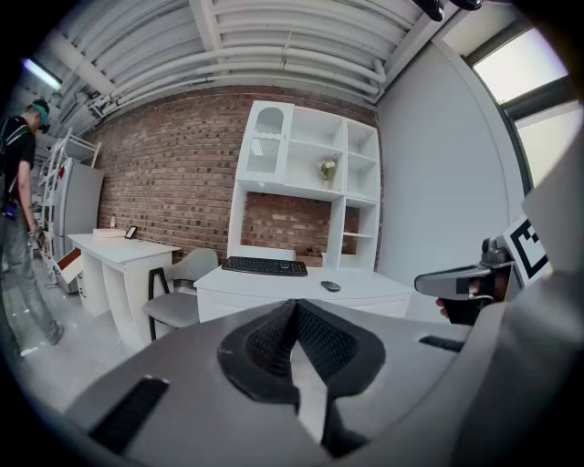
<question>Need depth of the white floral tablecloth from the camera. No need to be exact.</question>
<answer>no white floral tablecloth visible</answer>
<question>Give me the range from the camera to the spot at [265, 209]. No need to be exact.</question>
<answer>about 111 centimeters</answer>
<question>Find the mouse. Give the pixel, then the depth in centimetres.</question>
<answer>[329, 286], 53 centimeters</answer>
